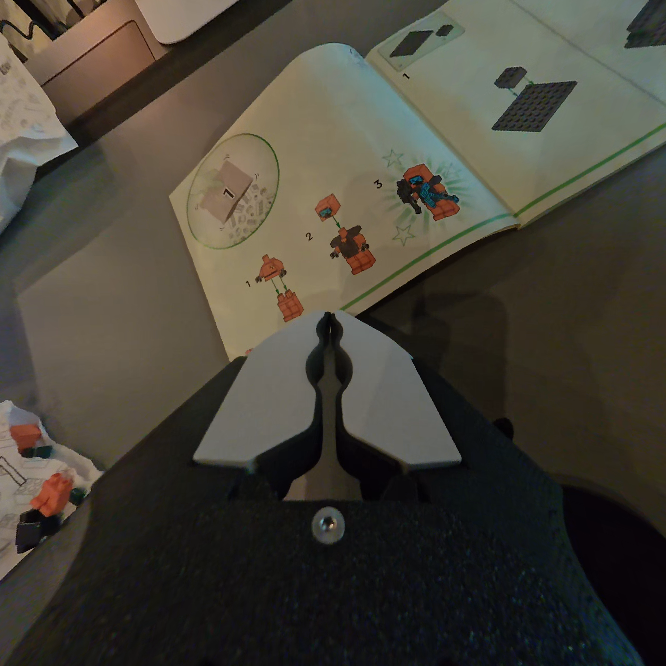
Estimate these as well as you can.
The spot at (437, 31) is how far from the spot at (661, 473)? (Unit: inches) approx 11.8 in
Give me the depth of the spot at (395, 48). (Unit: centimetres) The camera is 20.6 cm from the spot at (395, 48).
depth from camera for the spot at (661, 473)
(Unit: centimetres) Roughly 12.3 cm.
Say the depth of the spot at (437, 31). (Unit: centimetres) Approximately 20.2 cm.
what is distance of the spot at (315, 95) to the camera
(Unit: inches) 7.2 in or so.
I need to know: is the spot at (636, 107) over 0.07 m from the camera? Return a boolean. True
